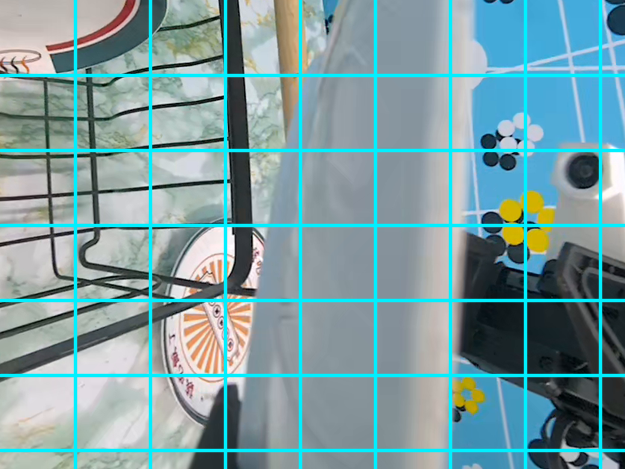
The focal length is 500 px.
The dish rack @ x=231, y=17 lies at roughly thirty-one centimetres from the camera.
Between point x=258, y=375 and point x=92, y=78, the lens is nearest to point x=258, y=375.
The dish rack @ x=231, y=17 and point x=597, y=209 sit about twenty-five centimetres from each other.
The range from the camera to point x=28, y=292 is thirty-five centimetres.
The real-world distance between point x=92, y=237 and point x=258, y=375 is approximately thirty-six centimetres.
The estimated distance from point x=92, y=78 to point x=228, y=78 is fourteen centimetres.
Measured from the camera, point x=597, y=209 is thirty-two centimetres away.
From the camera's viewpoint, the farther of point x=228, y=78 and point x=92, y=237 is point x=92, y=237.
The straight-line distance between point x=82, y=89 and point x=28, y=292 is fifteen centimetres.
